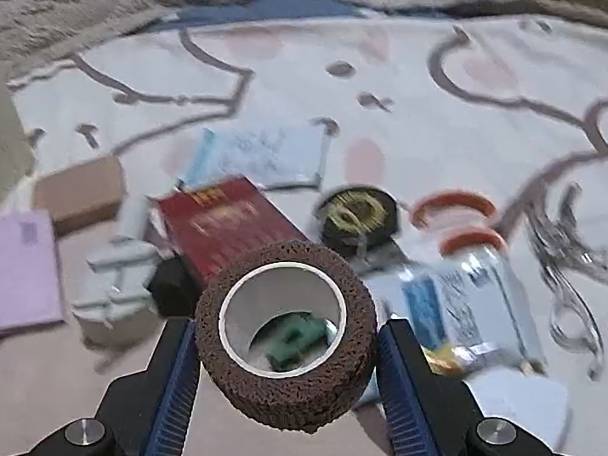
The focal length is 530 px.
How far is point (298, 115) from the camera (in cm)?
40.4
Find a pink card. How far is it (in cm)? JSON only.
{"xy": [11, 274], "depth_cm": 30.2}
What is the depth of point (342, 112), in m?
0.394
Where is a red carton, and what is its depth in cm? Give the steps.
Pixel: (222, 223)
Edge pixels: (173, 247), (268, 201)
Apparent size = √((268 - 173)² + (247 - 201)²) = 106 px
Real size ≈ 5.8 cm
Depth = focal length · real size / apparent size = 530 · 5.8 / 106 = 29.0 cm
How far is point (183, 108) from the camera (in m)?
0.453
